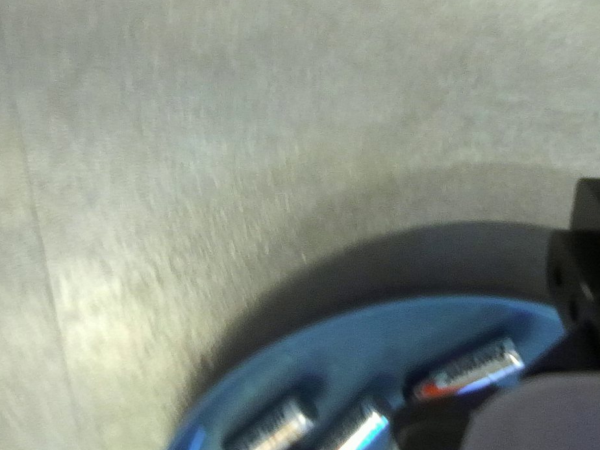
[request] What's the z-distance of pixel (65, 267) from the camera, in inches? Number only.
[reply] 10.6
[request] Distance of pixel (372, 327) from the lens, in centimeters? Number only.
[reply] 27.4
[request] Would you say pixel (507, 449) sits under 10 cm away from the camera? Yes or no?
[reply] yes
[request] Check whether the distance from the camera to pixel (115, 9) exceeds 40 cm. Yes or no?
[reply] no
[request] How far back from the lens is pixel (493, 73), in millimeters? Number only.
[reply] 233
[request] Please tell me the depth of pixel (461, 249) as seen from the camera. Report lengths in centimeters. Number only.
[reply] 26.2
